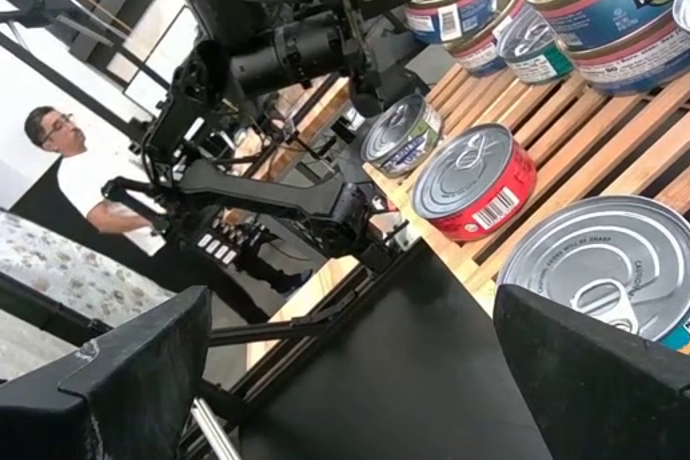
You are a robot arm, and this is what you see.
Where along the depth axis is the silver can at <611, 266>, counting from the camera? Roughly is fine. Answer: The distance between the camera and the silver can at <611, 266> comes out to 19 cm.
Width across the red can at <474, 180>, please. Roughly is fine. Answer: Side to side, the width of the red can at <474, 180> is about 8 cm.
How far apart, point to point, are the silver can at <611, 266> and the red can at <474, 180>? Roughly is fine. Answer: The estimated distance from the red can at <474, 180> to the silver can at <611, 266> is 12 cm.
